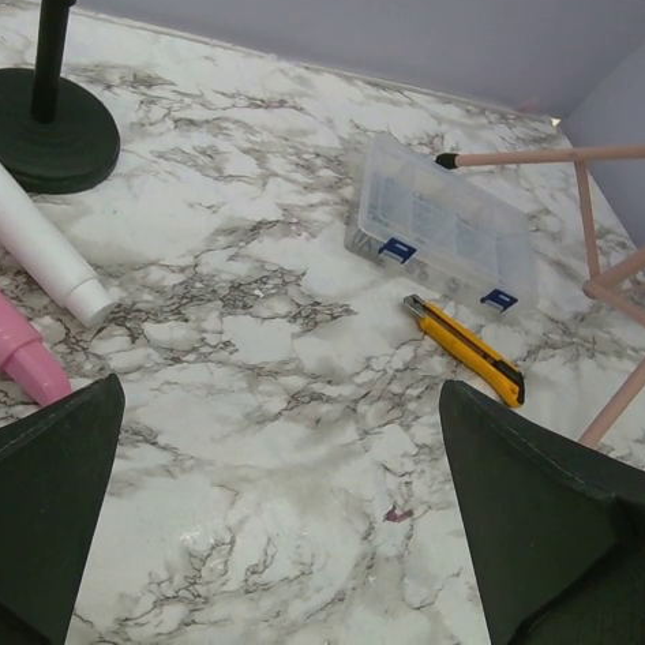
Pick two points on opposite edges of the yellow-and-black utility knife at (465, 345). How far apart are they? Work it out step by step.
Physical span ≈ 14.0 cm
Endpoints: (410, 296), (524, 397)
Apparent span = √((524 − 410)² + (397 − 296)²) = 152 px
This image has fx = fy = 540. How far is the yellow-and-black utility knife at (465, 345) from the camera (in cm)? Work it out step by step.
Depth = focal length × physical span ÷ apparent span = 540 × 14.0 ÷ 152 = 49.7 cm
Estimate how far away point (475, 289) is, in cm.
51.5
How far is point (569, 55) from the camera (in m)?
0.78
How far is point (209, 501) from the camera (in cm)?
33.4
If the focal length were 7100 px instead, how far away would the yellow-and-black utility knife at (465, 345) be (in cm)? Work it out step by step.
Depth = focal length × physical span ÷ apparent span = 7100 × 14.0 ÷ 152 = 653.9 cm
